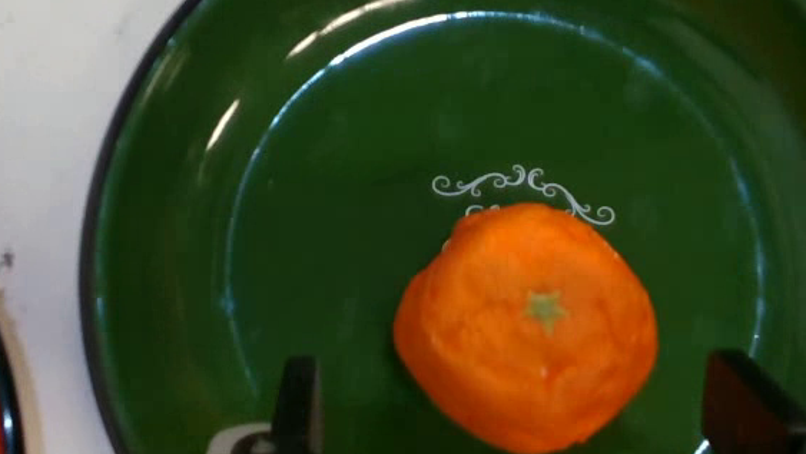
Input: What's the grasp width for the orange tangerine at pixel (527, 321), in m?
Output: 0.058 m
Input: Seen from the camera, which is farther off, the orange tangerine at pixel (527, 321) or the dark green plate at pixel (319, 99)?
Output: the dark green plate
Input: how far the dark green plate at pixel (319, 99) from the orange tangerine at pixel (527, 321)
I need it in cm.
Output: 9.9 cm
